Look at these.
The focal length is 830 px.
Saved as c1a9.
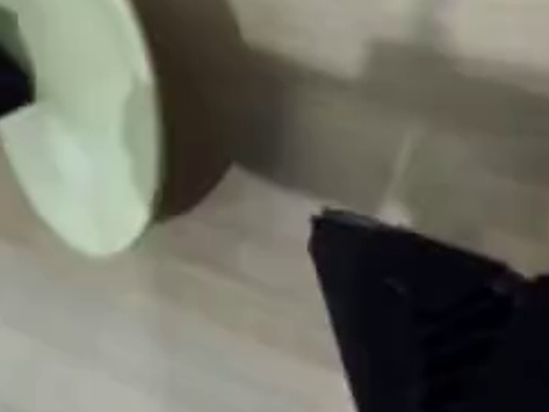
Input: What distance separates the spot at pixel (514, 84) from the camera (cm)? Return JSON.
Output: {"value_cm": 23.2}
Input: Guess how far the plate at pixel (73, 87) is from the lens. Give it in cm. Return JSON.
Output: {"value_cm": 27.4}
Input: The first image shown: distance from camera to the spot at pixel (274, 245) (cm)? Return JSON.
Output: {"value_cm": 28.4}
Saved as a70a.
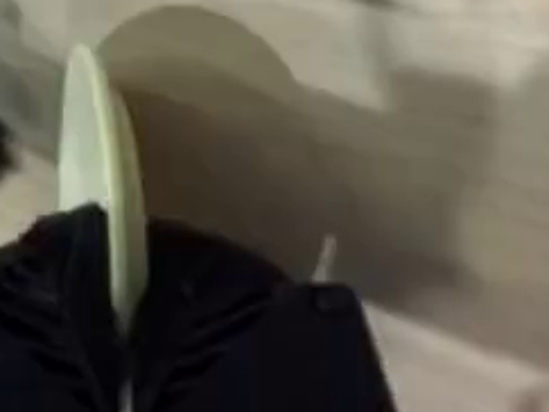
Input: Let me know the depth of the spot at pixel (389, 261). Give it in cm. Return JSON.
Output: {"value_cm": 22.6}
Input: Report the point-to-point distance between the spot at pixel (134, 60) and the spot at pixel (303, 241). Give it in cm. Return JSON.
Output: {"value_cm": 7.0}
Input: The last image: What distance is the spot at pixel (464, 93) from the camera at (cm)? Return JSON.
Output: {"value_cm": 19.6}
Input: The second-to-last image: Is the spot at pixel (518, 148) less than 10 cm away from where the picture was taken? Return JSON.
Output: {"value": false}
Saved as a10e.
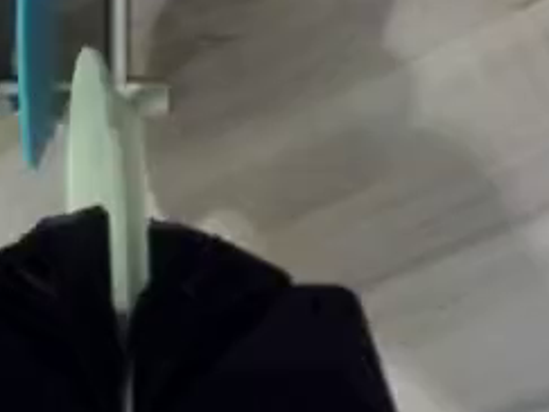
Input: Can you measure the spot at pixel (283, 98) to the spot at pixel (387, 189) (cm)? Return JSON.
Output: {"value_cm": 6.5}
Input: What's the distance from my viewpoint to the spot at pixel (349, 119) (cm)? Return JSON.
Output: {"value_cm": 39.8}
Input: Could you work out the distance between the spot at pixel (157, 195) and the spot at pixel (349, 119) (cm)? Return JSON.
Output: {"value_cm": 9.7}
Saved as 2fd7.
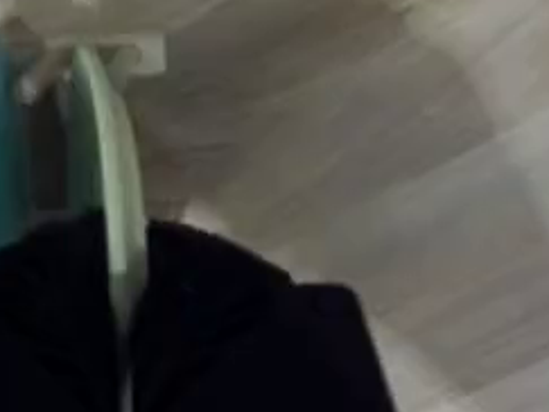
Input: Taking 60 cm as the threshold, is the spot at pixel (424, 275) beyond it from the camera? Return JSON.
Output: {"value": false}
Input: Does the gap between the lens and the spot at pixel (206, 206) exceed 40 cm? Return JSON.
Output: {"value": false}
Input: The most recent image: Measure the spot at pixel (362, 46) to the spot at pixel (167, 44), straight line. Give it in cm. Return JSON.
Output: {"value_cm": 6.8}
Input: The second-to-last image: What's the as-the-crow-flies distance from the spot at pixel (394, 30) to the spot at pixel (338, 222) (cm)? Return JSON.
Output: {"value_cm": 9.3}
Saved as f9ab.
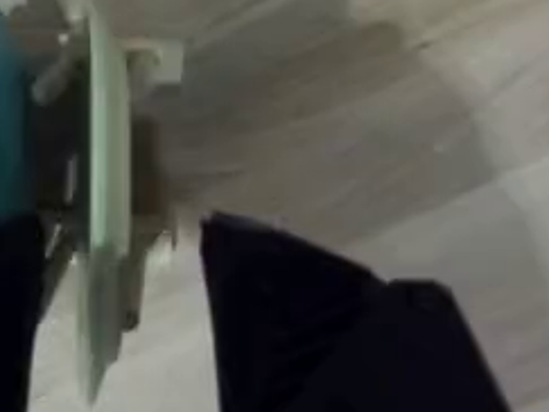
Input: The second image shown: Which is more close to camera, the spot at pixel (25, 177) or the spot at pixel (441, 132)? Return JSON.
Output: {"value": "spot at pixel (441, 132)"}
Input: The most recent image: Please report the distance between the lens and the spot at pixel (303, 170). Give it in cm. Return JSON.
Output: {"value_cm": 30.6}
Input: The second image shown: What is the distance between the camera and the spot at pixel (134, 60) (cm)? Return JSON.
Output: {"value_cm": 23.5}
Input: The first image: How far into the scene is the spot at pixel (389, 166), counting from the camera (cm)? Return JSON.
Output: {"value_cm": 25.5}
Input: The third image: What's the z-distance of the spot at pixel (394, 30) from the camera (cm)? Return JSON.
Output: {"value_cm": 39.1}
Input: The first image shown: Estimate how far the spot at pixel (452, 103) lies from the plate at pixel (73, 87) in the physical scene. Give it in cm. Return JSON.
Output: {"value_cm": 12.1}
